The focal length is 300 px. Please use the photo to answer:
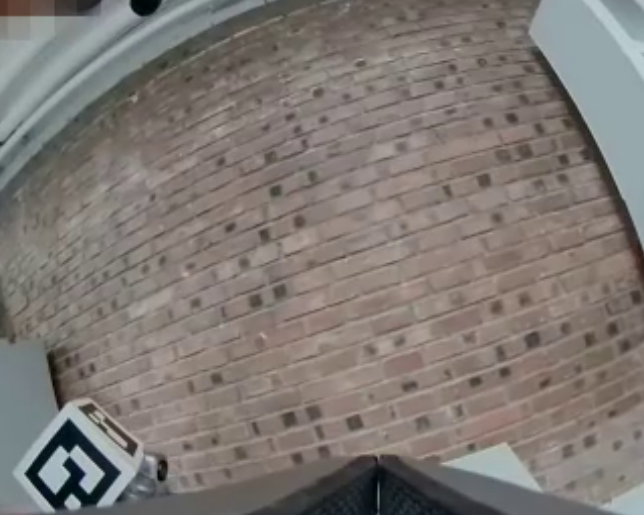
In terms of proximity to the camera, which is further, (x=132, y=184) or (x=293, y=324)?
(x=132, y=184)

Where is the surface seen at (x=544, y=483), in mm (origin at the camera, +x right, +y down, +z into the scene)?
(604, 627, 561)

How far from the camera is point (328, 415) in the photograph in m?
0.77

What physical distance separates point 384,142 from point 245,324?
67.1 centimetres

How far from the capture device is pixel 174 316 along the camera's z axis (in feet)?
3.17

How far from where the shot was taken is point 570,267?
67.4 cm

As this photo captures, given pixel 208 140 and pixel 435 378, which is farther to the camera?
pixel 208 140

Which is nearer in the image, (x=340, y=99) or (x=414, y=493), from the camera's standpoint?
(x=414, y=493)

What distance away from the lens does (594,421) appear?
560mm

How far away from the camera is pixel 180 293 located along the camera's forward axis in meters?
0.97

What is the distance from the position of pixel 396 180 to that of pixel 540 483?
97.5 centimetres

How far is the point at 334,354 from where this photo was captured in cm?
80.0

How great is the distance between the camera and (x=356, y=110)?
935 millimetres

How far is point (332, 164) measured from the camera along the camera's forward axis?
91.5 cm

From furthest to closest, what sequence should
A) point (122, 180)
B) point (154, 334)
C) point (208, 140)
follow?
1. point (122, 180)
2. point (208, 140)
3. point (154, 334)

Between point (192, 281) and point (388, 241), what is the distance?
619 mm

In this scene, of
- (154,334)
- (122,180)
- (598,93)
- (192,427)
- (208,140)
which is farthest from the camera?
(122,180)

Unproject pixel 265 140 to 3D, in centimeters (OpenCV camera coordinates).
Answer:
(-18.7, -37.7, 99.6)

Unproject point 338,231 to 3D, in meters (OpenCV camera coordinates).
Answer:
(0.044, -0.074, 0.866)

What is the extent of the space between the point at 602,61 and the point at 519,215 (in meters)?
0.49

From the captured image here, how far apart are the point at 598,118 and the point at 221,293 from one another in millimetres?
1219

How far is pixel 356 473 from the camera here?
8.3cm

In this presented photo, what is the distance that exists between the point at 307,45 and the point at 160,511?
1297 mm
